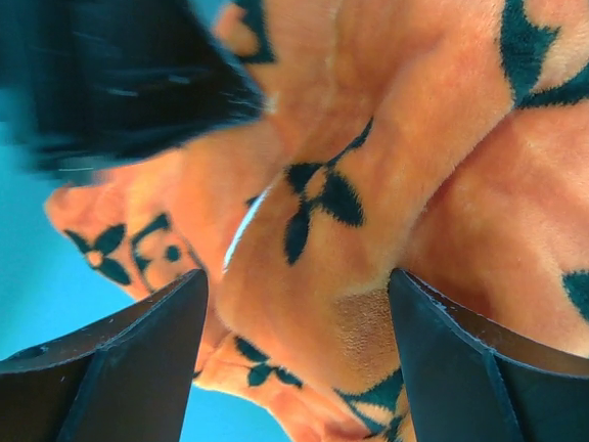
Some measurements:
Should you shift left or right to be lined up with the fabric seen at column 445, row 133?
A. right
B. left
A.
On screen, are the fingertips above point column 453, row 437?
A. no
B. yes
B.
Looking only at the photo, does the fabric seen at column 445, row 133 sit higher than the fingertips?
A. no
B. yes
B.
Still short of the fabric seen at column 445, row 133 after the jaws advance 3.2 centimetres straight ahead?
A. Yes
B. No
B.
